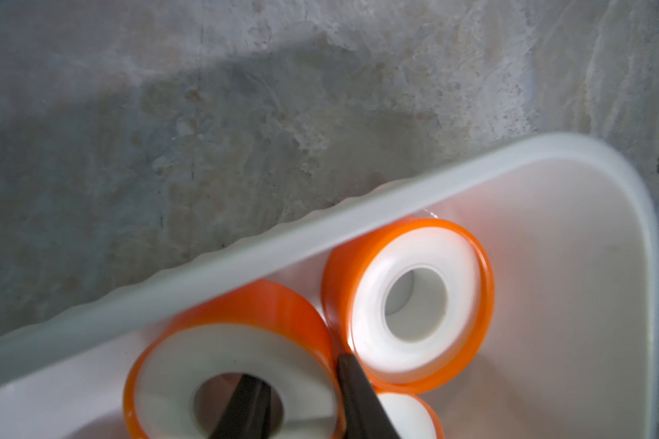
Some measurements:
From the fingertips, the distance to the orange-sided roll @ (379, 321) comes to 1.3 inches.
